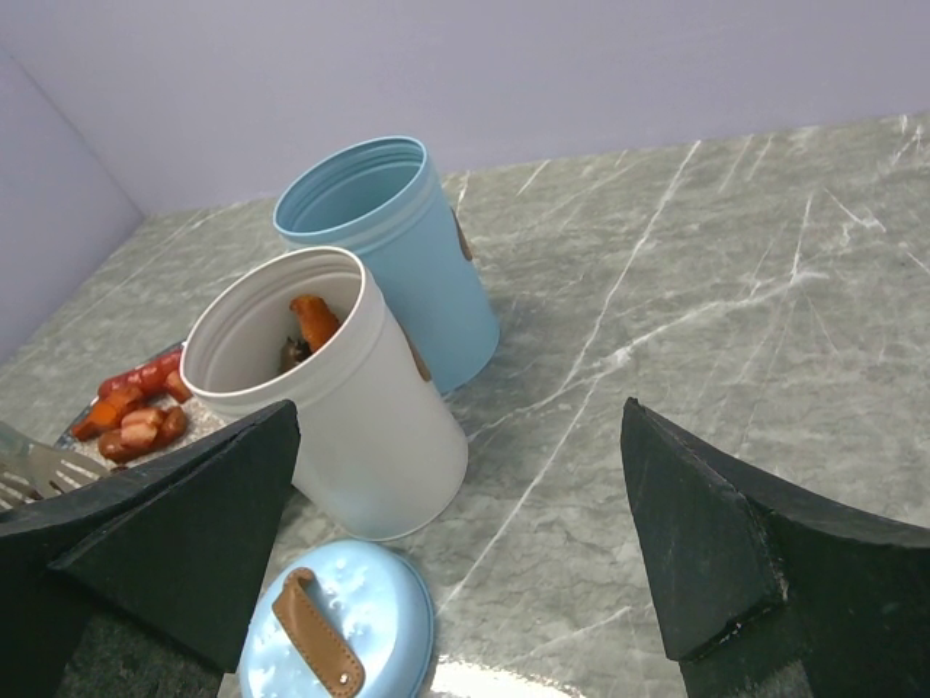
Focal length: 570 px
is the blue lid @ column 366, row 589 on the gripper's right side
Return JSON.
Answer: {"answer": false}
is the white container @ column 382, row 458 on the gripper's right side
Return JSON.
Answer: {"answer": false}
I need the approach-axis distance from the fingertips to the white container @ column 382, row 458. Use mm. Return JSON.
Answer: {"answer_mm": 70}
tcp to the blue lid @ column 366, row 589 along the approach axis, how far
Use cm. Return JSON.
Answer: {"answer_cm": 1.5}
